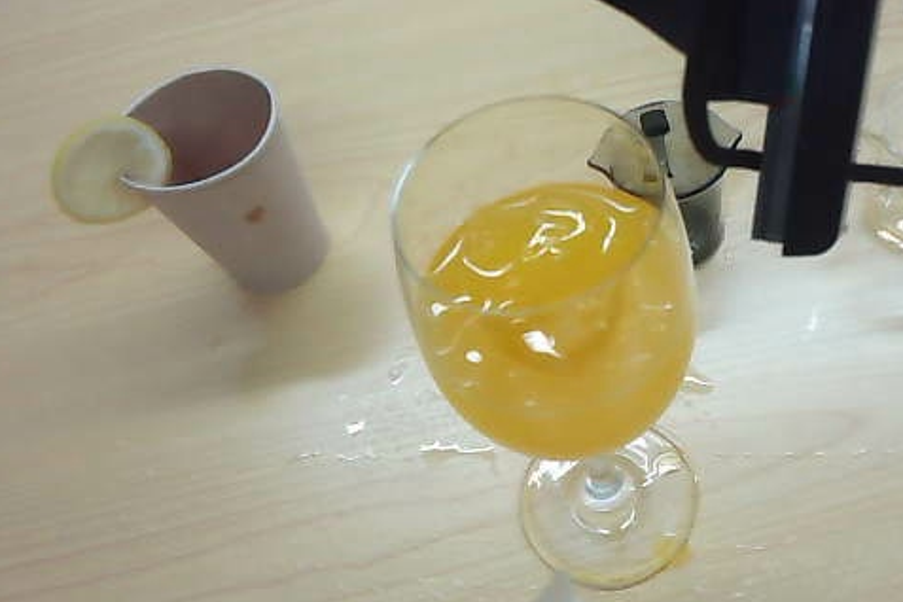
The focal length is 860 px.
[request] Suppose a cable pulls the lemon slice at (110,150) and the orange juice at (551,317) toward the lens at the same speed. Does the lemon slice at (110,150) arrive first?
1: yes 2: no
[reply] 2
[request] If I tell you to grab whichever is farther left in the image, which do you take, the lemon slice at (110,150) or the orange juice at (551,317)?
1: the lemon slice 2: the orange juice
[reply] 1
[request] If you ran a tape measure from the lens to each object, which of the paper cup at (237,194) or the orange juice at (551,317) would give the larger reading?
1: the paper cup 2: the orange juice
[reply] 1
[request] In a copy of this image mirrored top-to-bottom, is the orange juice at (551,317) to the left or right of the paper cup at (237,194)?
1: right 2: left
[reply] 1
